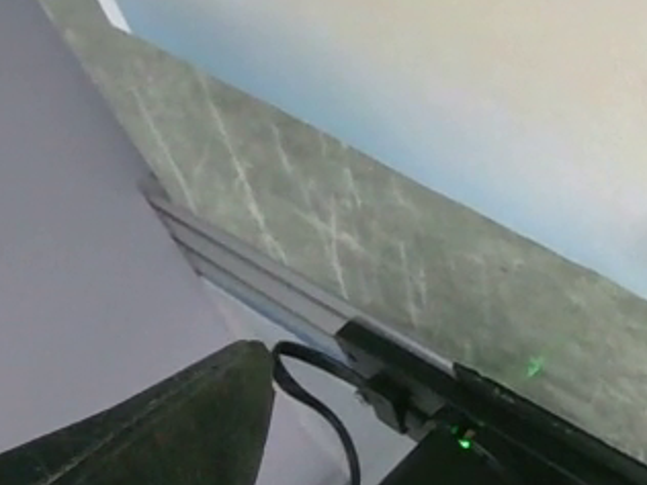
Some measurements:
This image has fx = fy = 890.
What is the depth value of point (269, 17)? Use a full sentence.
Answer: Along the camera's viewing axis, point (269, 17) is 278mm out.
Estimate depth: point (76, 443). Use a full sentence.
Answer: The z-distance from the camera to point (76, 443) is 105mm.
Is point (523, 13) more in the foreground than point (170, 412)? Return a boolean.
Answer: false
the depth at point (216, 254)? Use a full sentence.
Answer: By my estimate, point (216, 254) is 543mm from the camera.
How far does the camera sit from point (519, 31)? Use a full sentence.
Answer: The range from the camera to point (519, 31) is 184mm.
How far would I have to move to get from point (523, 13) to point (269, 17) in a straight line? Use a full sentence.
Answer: distance from point (523, 13) to point (269, 17) is roughly 115mm
